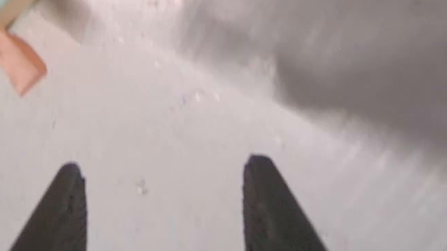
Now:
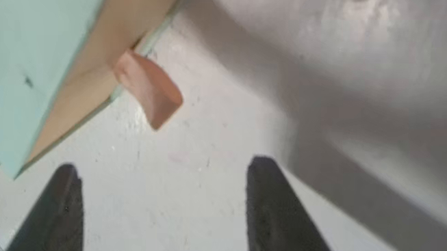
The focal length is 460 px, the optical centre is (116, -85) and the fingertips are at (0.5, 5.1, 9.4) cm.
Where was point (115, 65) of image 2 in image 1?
out of view
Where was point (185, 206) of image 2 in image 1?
[29, 163]
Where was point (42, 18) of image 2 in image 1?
out of view
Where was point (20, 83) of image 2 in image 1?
out of view
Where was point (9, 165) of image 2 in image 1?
out of view
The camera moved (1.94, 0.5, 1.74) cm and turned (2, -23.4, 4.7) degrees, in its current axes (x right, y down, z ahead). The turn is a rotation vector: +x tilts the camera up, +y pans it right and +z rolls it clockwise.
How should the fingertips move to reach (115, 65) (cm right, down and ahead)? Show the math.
In image 1: out of view, so can't triangulate
Depth ≈ 10.0 cm
Right of the camera ≈ 0.0 cm
Down from the camera ≈ 3.0 cm
From the fingertips = (right, down, depth) - fingertips = (0.0, 3.0, 10.0) - (0.5, 5.1, 9.4) = (-0.5, -2.1, 0.6) cm
Between the fingers? maybe
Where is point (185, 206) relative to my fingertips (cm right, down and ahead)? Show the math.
In image 1: (29, 163)
Lens distortion: small
Without the rotation = (29, 163) rotated by (-2, 23.4, -4.7) degrees = (242, 187)
Parallax in x = 242 - 185 = 57 px
Pixels from centre = 242 - 116 = 126 px
Depth = (focal length × move right - pixels from centre × move ahead) / parallax = (460 × 1.94 - 126 × 1.74) / 57 = (892.4 - 219.24) / 57 = 673.16 / 57 = 11.8 cm
Right of the camera ≈ 1.8 cm
Down from the camera ≈ 7.0 cm
From the fingertips = (right, down, depth) - fingertips = (1.8, 7.0, 11.8) - (0.5, 5.1, 9.4) = (1.3, 1.9, 2.4) cm
Between the fingers? no
